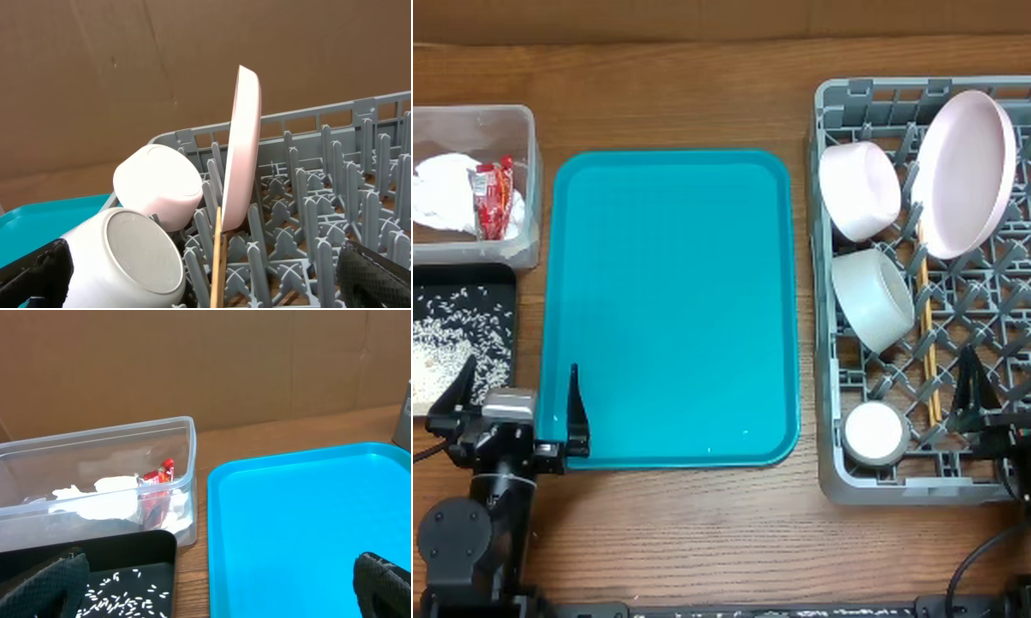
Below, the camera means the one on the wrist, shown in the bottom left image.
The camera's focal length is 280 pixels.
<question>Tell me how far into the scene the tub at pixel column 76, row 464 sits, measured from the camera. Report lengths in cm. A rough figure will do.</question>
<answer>45 centimetres</answer>
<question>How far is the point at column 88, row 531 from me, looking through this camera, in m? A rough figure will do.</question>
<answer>0.30 metres</answer>
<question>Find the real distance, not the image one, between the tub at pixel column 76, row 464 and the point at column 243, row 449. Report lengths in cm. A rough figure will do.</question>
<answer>29 centimetres</answer>
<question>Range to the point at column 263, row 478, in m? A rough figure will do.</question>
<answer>0.42 metres</answer>
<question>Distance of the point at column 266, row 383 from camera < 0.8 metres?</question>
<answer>Yep</answer>
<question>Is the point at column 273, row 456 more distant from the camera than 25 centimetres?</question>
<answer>Yep</answer>
